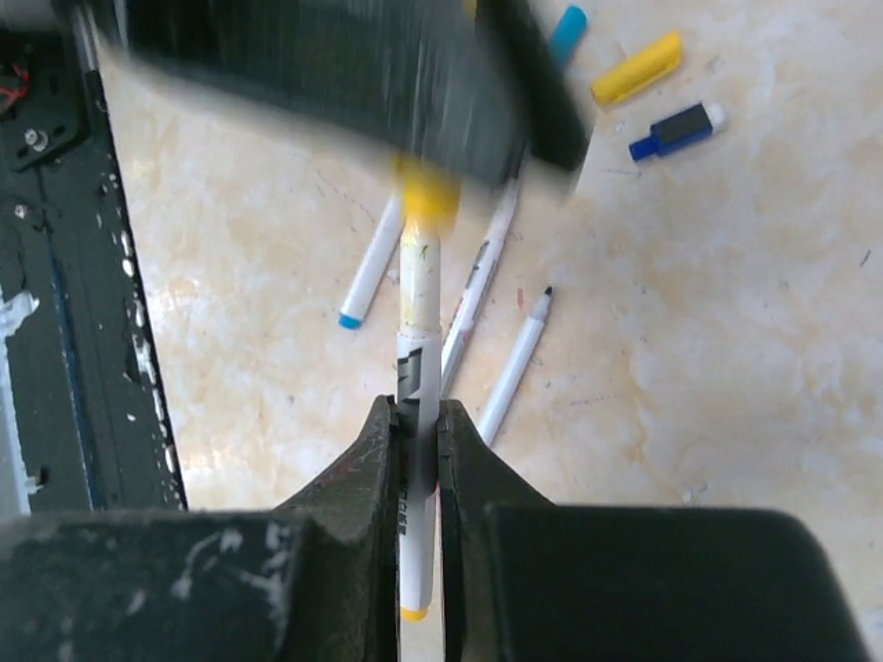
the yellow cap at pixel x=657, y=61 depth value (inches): 9.4
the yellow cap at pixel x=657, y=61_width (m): 0.015
